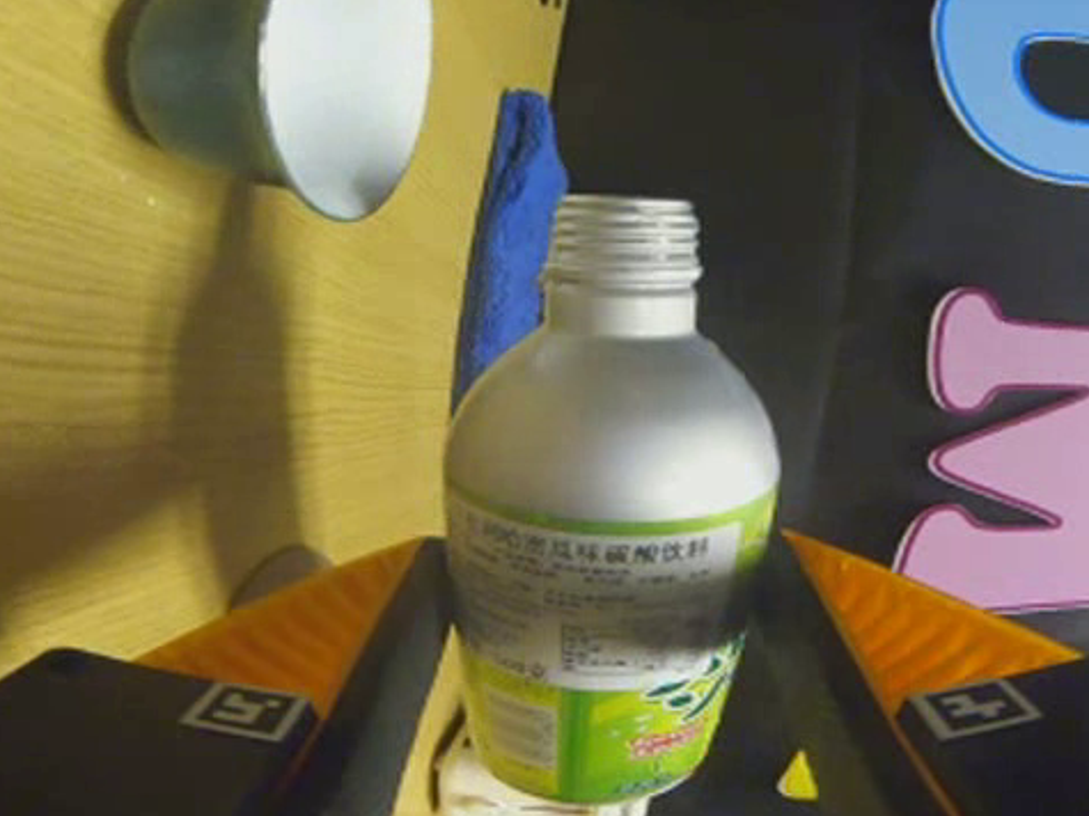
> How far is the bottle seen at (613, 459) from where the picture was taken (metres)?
Estimated at 0.11 metres.
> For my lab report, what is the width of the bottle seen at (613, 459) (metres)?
I'd say 0.06 metres.
